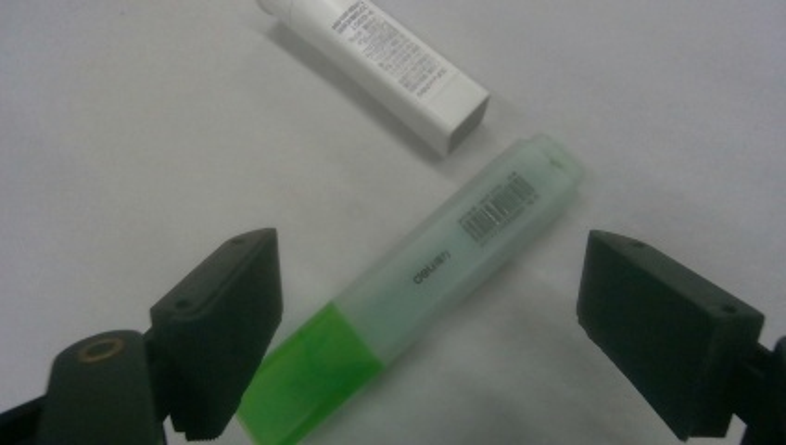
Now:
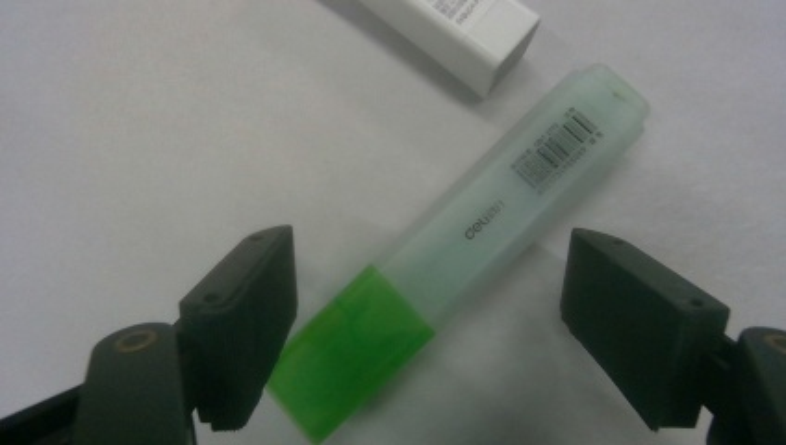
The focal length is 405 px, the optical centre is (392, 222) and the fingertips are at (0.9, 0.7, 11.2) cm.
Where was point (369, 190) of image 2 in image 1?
[339, 233]
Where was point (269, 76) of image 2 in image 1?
[259, 129]
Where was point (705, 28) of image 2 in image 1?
[642, 105]
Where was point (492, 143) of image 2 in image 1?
[447, 198]
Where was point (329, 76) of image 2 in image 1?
[311, 132]
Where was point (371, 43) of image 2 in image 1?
[351, 105]
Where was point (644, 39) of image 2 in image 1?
[589, 112]
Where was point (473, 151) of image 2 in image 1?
[433, 203]
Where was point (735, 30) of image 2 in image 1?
[667, 108]
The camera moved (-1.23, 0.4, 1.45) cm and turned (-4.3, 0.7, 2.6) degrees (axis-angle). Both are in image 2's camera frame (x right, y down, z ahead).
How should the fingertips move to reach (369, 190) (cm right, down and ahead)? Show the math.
In image 1: (339, 233)
Lens distortion: small
Without the rotation = (339, 233) rotated by (4.3, -0.7, -2.6) degrees = (334, 205)
Disparity in x = 334 - 369 = -35 px
Pixels from centre = 334 - 392 = -58 px
Depth = (focal length * move right - pixels from centre * move ahead) / disparity = (405 * (-1.23) - (-58) * 1.45) / (-35) = (-498.15 - (-84.1)) / (-35) = -414.05 / (-35) = 11.8 cm
Right of the camera = (x - centre x) * depth / focal length = (369 - 392) * 11.8 / 405 = -0.7 cm
Down from the camera = (y - centre y) * depth / focal length = (190 - 222) * 11.8 / 405 = -0.9 cm
Offset = (right, down, depth) - fingertips = (-0.7, -0.9, 11.8) - (0.9, 0.7, 11.2) = (-1.6, -1.6, 0.6) cm
Between the fingers? maybe
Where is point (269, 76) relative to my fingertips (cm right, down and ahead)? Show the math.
In image 1: (259, 129)
Lens distortion: small
Without the rotation = (259, 129) rotated by (4.3, -0.7, -2.6) degrees = (246, 102)
Disparity in y = 102 - 76 = 26 px
Pixels from centre = 102 - 222 = -120 px
Depth = (focal length * move down - pixels from centre * move ahead) / disparity = (405 * 0.4 - (-120) * 1.45) / 26 = (162 - (-174)) / 26 = 336 / 26 = 12.9 cm
Right of the camera = (x - centre x) * depth / focal length = (269 - 392) * 12.9 / 405 = -3.9 cm
Down from the camera = (y - centre y) * depth / focal length = (76 - 222) * 12.9 / 405 = -4.7 cm
Offset = (right, down, depth) - fingertips = (-3.9, -4.7, 12.9) - (0.9, 0.7, 11.2) = (-4.8, -5.4, 1.7) cm
Between the fingers? no
